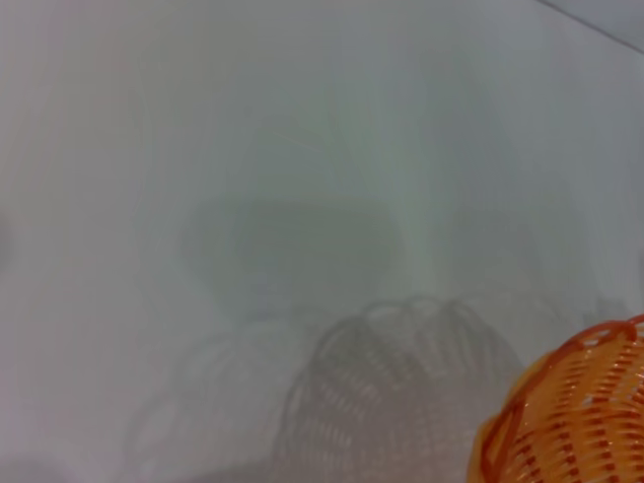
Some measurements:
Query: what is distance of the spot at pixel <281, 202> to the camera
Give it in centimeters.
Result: 27.2
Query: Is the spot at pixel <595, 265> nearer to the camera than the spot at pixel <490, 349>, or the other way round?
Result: spot at pixel <490, 349>
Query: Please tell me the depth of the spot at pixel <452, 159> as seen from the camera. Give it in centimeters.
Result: 36.9
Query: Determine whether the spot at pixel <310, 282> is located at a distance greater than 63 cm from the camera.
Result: No.
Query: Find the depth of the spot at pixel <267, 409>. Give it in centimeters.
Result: 23.6
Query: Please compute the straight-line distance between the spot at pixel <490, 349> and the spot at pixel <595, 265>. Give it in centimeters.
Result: 15.5
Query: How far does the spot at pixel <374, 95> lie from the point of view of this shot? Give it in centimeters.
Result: 33.8
